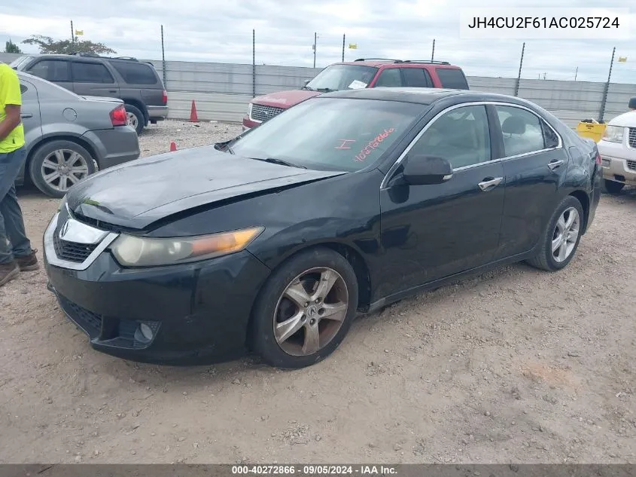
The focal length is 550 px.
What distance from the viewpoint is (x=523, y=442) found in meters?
2.72

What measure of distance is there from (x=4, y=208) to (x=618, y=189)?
8.56 meters

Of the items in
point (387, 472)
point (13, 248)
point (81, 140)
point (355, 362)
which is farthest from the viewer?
point (81, 140)

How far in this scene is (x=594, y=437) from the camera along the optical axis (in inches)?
110

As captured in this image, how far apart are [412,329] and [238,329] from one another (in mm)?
1437

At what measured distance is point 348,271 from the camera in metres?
3.26

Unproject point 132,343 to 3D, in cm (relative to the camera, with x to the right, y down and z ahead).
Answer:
(-96, 55, 284)

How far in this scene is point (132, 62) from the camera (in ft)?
43.0

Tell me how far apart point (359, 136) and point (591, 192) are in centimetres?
267

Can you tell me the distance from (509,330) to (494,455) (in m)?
1.45

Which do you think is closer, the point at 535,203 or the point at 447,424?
the point at 447,424

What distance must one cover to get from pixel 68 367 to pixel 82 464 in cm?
85

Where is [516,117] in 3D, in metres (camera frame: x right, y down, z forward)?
(1.64, -1.00, 4.50)

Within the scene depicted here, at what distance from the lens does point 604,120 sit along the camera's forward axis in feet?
66.8

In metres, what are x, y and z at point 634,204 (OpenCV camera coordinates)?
(4.70, -0.50, 8.09)

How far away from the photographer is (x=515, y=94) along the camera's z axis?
20.1m

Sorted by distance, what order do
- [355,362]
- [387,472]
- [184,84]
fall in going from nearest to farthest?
[387,472] → [355,362] → [184,84]

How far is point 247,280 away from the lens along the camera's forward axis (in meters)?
2.83

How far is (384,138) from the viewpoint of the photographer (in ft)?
12.0

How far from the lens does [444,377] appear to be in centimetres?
328

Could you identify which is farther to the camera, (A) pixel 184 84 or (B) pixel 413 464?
(A) pixel 184 84

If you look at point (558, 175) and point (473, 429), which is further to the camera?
point (558, 175)

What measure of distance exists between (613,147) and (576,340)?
5.37 metres
